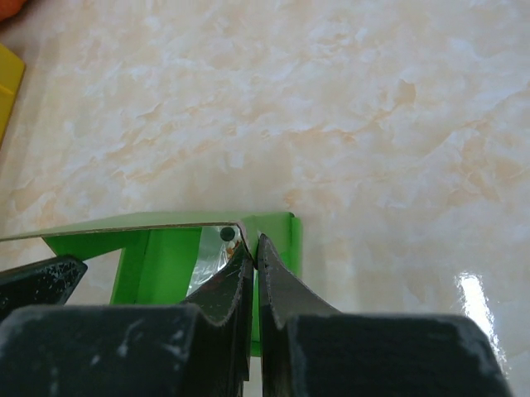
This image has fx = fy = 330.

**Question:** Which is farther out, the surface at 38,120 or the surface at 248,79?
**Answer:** the surface at 38,120

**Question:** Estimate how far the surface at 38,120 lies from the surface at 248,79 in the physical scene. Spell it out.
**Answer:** twenty-three centimetres

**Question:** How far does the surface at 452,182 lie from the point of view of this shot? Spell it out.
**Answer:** twenty-one centimetres

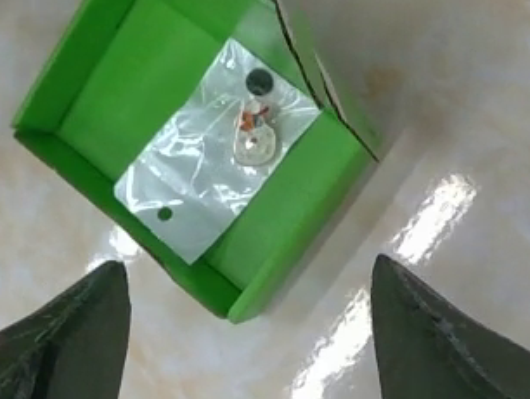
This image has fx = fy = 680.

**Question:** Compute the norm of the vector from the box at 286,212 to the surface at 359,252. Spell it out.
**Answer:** three centimetres

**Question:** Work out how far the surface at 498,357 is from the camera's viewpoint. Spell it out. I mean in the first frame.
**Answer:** eighteen centimetres

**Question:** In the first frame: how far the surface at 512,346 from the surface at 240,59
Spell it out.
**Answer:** twenty-eight centimetres

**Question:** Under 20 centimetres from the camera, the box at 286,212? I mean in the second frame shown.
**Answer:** nope

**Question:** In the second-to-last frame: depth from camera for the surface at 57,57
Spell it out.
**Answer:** thirty-five centimetres

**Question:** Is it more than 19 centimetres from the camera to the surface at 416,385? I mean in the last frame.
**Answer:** nope

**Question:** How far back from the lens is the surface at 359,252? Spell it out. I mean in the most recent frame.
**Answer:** twenty-five centimetres

